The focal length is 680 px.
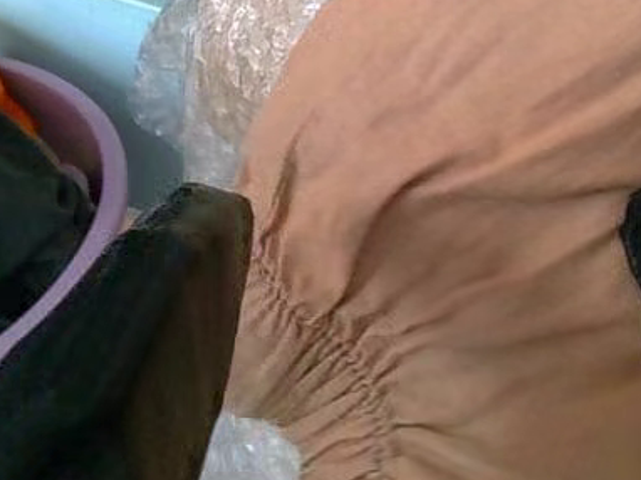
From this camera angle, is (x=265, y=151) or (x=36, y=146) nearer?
(x=265, y=151)

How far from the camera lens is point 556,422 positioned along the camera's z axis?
0.363 ft

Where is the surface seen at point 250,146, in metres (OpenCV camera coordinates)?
(-0.013, -0.018, 0.129)

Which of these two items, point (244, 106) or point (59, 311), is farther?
point (244, 106)

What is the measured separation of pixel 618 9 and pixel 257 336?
83 mm

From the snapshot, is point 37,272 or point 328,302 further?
point 37,272

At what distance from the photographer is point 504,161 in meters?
0.102

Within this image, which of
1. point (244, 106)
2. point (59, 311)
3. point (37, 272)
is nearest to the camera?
point (59, 311)

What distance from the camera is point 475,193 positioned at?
4.20 inches

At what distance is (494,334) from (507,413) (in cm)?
1.3

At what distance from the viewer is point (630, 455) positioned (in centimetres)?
10.4

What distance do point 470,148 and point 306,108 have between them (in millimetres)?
31

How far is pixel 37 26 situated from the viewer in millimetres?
458

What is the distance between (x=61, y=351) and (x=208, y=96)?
122mm

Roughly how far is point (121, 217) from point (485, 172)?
329 mm

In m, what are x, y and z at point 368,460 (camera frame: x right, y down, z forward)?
(0.009, 0.040, 0.130)

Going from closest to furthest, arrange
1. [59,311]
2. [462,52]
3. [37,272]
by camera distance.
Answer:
[59,311]
[462,52]
[37,272]

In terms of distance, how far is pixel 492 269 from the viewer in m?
0.111

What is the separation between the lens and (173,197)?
95 mm

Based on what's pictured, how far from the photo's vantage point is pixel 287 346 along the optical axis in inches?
5.07

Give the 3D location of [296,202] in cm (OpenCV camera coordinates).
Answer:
(-0.4, -0.7, 12.3)

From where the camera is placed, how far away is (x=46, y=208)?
373 mm
